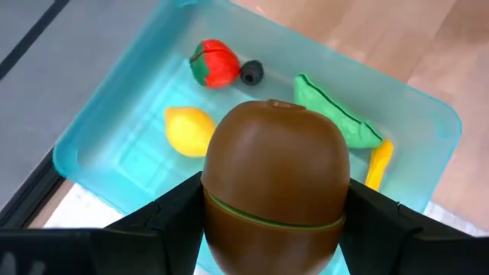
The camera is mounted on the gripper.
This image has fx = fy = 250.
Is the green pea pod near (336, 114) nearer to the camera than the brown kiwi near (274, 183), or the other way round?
The brown kiwi, I think.
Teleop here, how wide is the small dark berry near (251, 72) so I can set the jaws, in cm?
That'd be about 2 centimeters.
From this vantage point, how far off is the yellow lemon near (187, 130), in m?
About 0.21 meters.
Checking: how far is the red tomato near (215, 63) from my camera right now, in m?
Depth: 0.22 meters.
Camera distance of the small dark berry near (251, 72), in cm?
24 centimeters.
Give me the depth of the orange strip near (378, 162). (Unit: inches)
About 9 inches from the camera.
